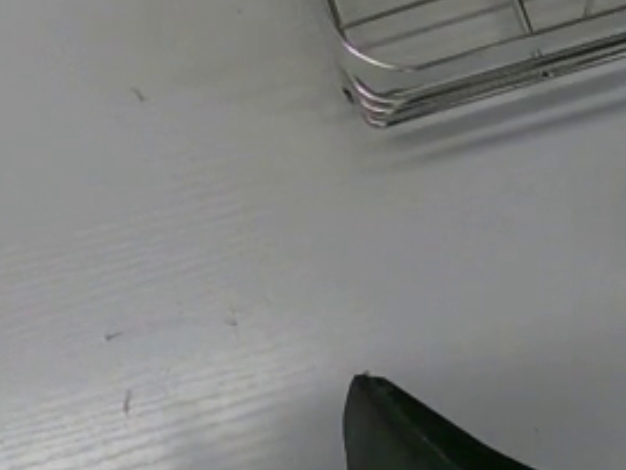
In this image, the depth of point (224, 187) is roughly 35.5cm.
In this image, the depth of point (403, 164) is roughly 35.9cm.
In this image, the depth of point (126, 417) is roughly 33.4cm.
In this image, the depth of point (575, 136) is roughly 36.2cm.
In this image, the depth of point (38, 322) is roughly 34.1cm.
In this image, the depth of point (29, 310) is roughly 34.2cm.
